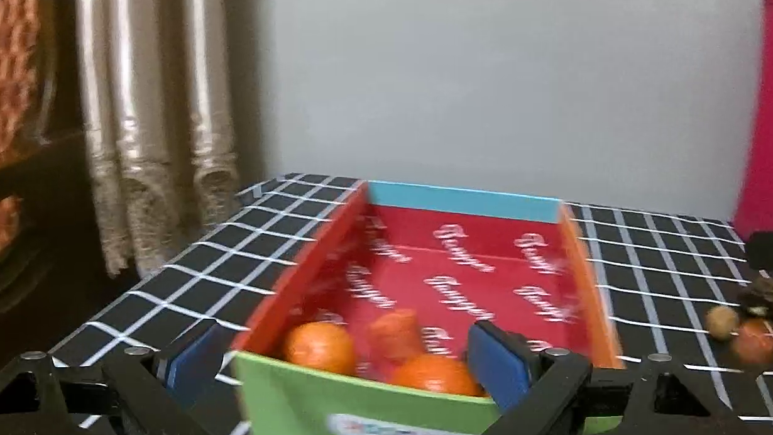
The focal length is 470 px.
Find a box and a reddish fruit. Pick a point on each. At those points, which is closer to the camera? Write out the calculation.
Box: pixel (460, 258), depth ≈ 38.7 cm
Reddish fruit: pixel (320, 346), depth ≈ 22.9 cm
Comparison: 22.9 < 38.7
Answer: reddish fruit
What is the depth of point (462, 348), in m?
0.28
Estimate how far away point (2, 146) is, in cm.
60.9
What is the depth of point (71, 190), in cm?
62.0
